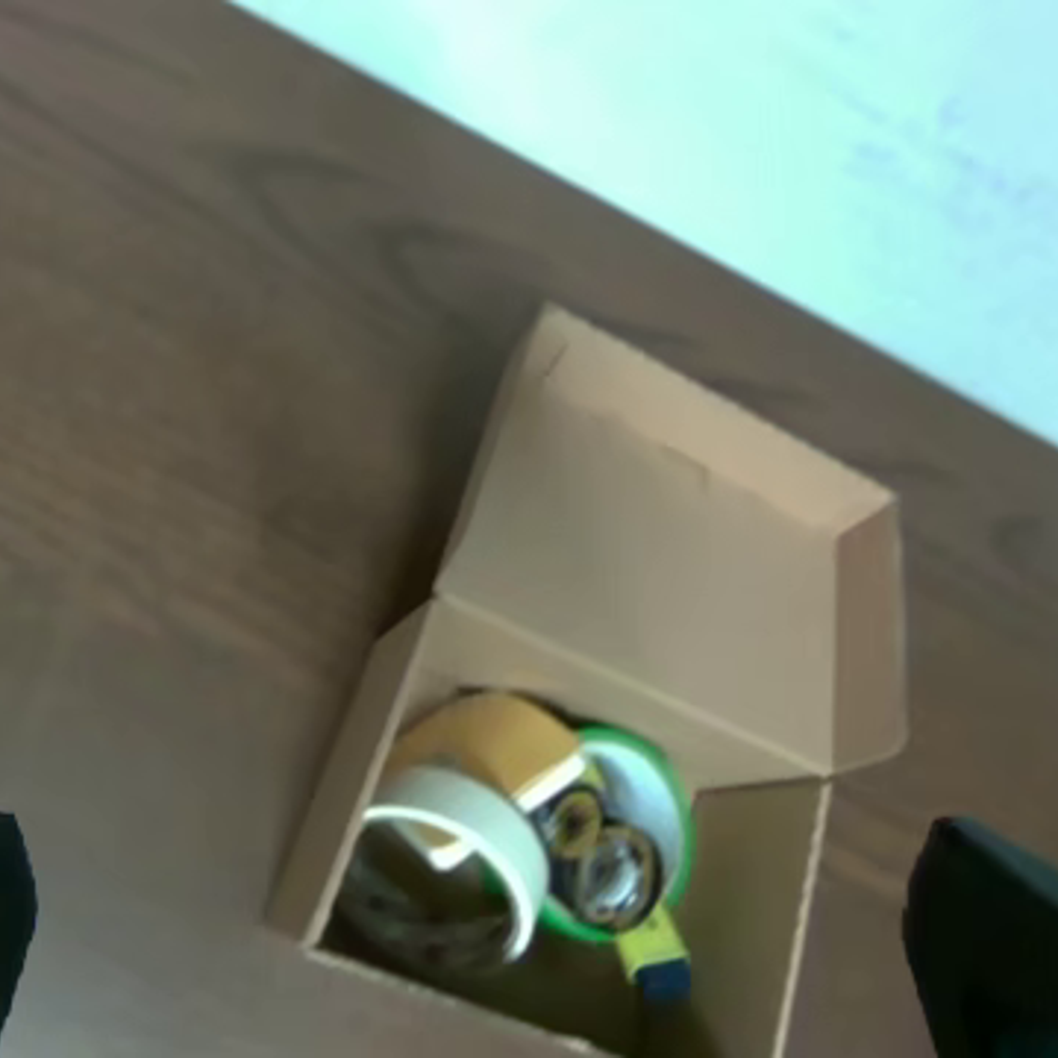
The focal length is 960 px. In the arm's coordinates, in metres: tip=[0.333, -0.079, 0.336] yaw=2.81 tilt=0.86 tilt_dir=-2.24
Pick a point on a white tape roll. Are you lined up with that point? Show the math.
White tape roll: at (439, 797)
Spot straight below the gripper: (163, 864)
Error right in the picture: about 0.092 m
Error up in the picture: about 0.025 m
Picture right, in the arm's axes = (cos(yaw), sin(yaw)) = (cos(2.81), sin(2.81)) = (-0.946, 0.326)
Picture up, in the arm's axes = (-sin(yaw), cos(yaw)) = (-0.326, -0.946)
Move = error right * picture right + error up * picture up = 0.092 * (-0.946, 0.326) + 0.025 * (-0.326, -0.946) = (-0.095, 0.006) m
Goal = tip + move = (0.333, -0.079) + (-0.095, 0.006) = (0.238, -0.073) m
Distance to move = sqrt((-0.095)^2 + 0.006^2) = 0.095 m
Lined up (within 0.02 m)? 0.095 >= 0.02, so no
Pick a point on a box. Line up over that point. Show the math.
Box: at (668, 583)
Spot straight below the gripper: (163, 864)
Error right in the picture: about 0.196 m
Error up in the picture: about 0.120 m
Picture right, in the arm's axes = (cos(yaw), sin(yaw)) = (cos(2.81), sin(2.81)) = (-0.946, 0.326)
Picture up, in the arm's axes = (-sin(yaw), cos(yaw)) = (-0.326, -0.946)
Move = error right * picture right + error up * picture up = 0.196 * (-0.946, 0.326) + 0.120 * (-0.326, -0.946) = (-0.225, -0.050) m
Goal = tip + move = (0.333, -0.079) + (-0.225, -0.050) = (0.108, -0.129) m
Distance to move = sqrt((-0.225)^2 + (-0.050)^2) = 0.230 m
Already lined up (within 0.02 m)? 0.230 >= 0.02, so no
